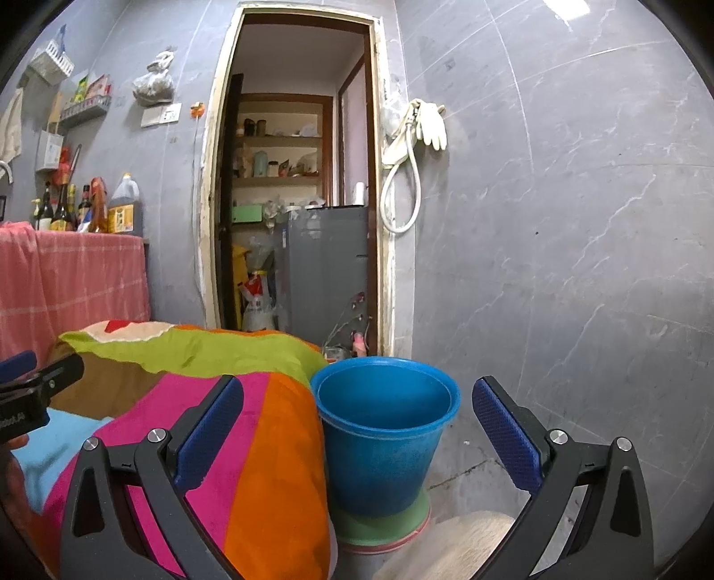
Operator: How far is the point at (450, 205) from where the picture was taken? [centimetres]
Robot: It's 86.9 centimetres away.
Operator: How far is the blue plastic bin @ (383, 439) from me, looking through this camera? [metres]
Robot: 0.339 metres.
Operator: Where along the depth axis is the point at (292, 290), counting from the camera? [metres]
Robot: The depth is 1.344 metres.
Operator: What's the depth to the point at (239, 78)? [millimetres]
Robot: About 1392 millimetres from the camera.
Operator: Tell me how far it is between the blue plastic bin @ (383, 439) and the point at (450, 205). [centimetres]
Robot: Estimated: 79.4 centimetres.
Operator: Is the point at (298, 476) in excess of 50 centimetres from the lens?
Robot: no
